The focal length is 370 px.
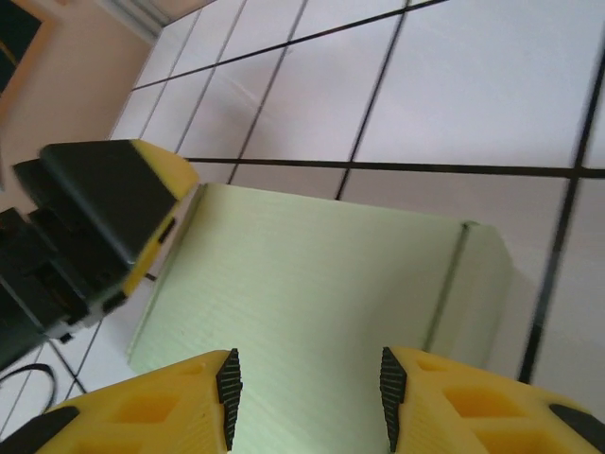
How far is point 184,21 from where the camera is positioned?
45.5 cm

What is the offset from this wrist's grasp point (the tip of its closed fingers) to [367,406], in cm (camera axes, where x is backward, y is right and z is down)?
(-1.2, 1.6, 1.5)

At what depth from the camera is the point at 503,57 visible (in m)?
0.163

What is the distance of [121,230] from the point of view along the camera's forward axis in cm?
15.4

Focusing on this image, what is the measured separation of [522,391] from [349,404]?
2.10 inches

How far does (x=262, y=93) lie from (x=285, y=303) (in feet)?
0.636

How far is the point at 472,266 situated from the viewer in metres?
0.102

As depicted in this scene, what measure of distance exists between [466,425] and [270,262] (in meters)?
0.101

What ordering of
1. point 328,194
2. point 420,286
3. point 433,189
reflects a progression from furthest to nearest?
point 328,194
point 433,189
point 420,286

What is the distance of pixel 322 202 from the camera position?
143mm

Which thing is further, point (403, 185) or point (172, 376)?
point (403, 185)

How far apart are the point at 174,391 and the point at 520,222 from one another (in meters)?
0.126

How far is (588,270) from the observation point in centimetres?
11.7

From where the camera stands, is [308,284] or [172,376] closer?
[172,376]

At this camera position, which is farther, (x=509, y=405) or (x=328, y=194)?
(x=328, y=194)

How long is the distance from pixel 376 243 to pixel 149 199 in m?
0.103

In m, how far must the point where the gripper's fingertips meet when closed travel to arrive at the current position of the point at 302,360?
0.032

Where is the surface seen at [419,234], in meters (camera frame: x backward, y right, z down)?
(-0.114, 0.036, 0.001)

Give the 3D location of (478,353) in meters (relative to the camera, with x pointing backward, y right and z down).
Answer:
(-0.117, 0.056, 0.038)

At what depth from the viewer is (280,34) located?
0.967 ft

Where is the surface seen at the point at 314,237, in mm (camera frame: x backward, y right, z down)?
(-139, 5, 3)

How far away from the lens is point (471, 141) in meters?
0.158

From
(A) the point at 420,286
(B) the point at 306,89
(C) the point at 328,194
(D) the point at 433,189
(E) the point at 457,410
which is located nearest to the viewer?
(E) the point at 457,410

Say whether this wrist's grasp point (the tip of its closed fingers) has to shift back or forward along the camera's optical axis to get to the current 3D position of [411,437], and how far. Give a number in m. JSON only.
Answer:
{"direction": "back", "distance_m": 0.019}

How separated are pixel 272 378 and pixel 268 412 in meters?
0.011

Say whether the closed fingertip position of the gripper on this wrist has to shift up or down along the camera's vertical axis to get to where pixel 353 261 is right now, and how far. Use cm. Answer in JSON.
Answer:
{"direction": "up", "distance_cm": 2.4}

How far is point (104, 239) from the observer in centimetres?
15.3
